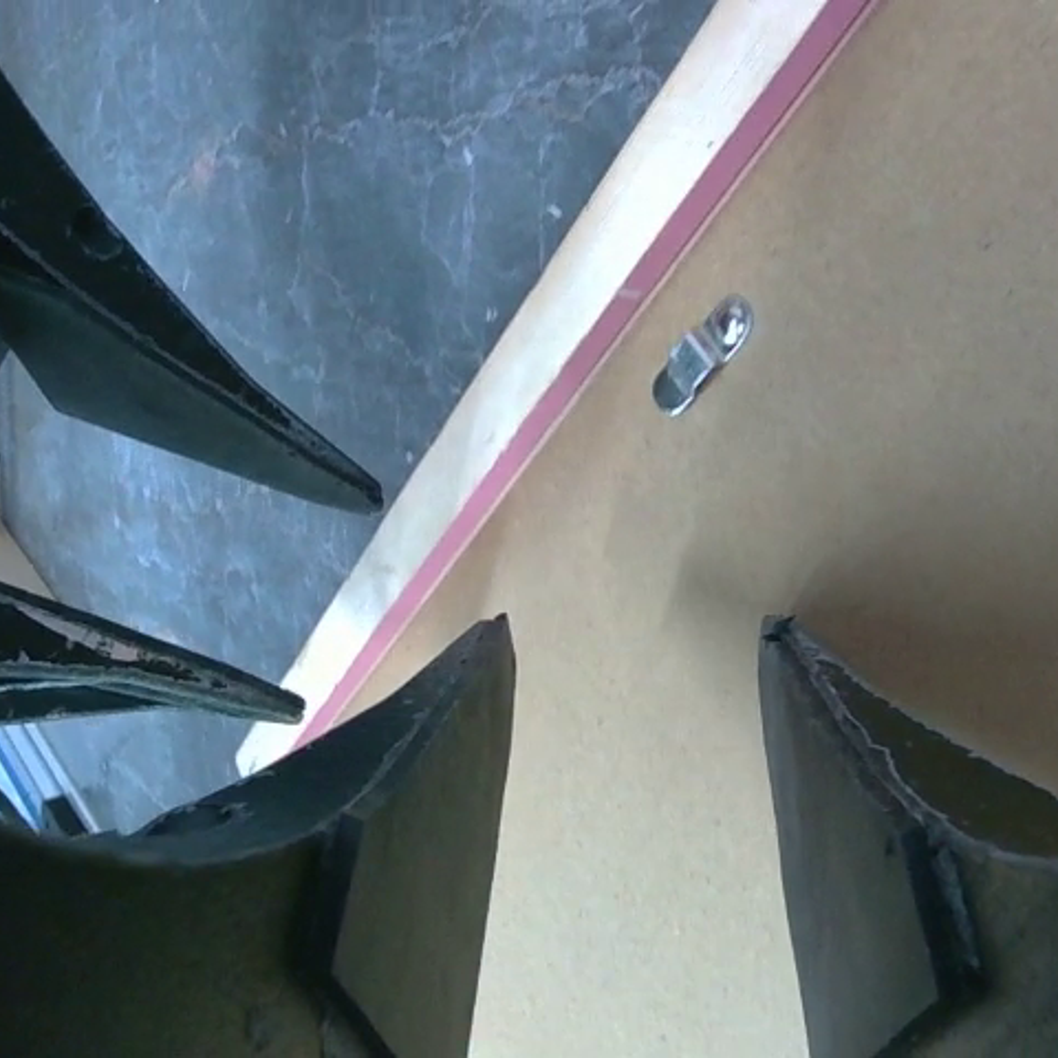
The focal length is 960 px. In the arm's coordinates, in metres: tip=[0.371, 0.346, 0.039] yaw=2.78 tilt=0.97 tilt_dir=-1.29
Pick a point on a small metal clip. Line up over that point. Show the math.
Small metal clip: at (710, 342)
Where the gripper would land: (717, 614)
Gap right in the image ≈ 0.001 m
Gap up in the image ≈ 0.046 m
Image right, in the arm's axes = (cos(yaw), sin(yaw)) = (cos(2.78), sin(2.78)) = (-0.935, 0.354)
Image up, in the arm's axes = (-sin(yaw), cos(yaw)) = (-0.354, -0.935)
Move = gap right × image right + gap up × image up = 0.001 × (-0.935, 0.354) + 0.046 × (-0.354, -0.935) = (-0.017, -0.043) m
Target = tip + move = (0.371, 0.346) + (-0.017, -0.043) = (0.354, 0.303) m
Distance to move = √((-0.017)² + (-0.043)²) = 0.046 m
Lined up before the move (within 0.02 m)? 0.046 ≥ 0.02, so no
